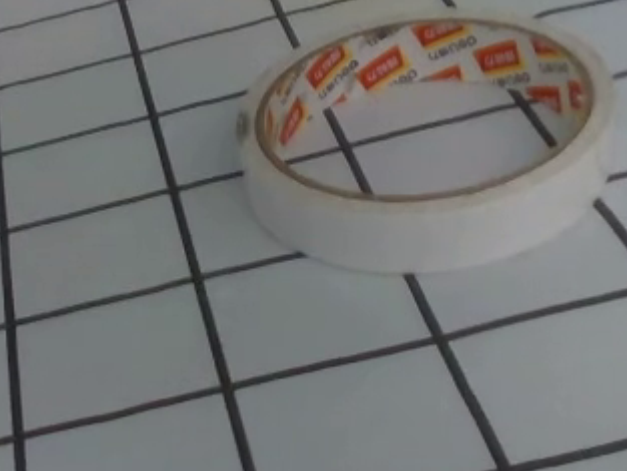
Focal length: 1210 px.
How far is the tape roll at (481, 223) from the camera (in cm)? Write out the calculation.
True size ≈ 9.0 cm
Edges: (245, 169), (610, 117)
Size in the image = √((610 - 245)² + (169 - 117)²) = 369 px
Distance = focal length · true size / size in the image = 1210 · 9.0 / 369 = 29.5 cm
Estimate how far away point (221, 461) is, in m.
0.27
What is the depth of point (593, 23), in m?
0.37
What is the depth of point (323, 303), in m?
0.30
